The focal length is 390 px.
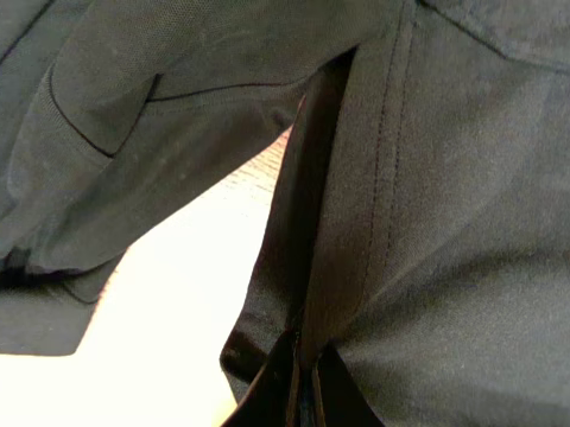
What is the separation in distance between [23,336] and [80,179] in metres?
0.114

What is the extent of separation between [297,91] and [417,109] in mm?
56

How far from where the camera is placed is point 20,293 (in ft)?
0.734

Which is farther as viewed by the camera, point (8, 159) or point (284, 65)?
point (8, 159)

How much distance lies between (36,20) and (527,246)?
0.845 ft

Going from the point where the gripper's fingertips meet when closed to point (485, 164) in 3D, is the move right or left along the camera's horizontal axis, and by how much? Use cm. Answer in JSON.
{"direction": "right", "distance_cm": 9.0}

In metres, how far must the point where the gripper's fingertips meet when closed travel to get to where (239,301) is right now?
0.152

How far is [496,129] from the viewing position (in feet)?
0.563

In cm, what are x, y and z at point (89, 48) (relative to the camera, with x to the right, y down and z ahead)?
(-8.3, -7.1, 16.9)

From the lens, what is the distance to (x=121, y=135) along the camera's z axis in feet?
0.621

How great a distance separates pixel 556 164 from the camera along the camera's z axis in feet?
0.580

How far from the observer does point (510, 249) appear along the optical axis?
0.612 feet

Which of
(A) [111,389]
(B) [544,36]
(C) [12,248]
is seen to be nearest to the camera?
(B) [544,36]

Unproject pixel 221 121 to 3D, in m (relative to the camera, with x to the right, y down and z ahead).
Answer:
(-0.031, -0.046, 0.194)

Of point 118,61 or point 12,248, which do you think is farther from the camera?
point 12,248

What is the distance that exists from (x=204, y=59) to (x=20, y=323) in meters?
0.185

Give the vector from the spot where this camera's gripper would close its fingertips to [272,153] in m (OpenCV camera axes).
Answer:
(-0.011, -0.065, 0.107)

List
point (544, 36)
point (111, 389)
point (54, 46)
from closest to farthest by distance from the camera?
point (544, 36) < point (54, 46) < point (111, 389)

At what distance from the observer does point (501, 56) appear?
165mm

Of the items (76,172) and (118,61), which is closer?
(118,61)

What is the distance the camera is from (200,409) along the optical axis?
0.285 m

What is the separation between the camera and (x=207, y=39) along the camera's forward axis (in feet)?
0.568

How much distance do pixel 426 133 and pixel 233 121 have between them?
0.306 feet

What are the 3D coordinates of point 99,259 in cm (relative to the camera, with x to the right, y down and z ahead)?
(-10.3, 2.6, 22.1)

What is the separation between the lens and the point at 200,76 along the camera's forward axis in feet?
0.607

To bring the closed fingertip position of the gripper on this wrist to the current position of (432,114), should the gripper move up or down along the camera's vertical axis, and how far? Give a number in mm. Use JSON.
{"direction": "up", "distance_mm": 79}

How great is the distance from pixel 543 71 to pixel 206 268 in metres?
0.203
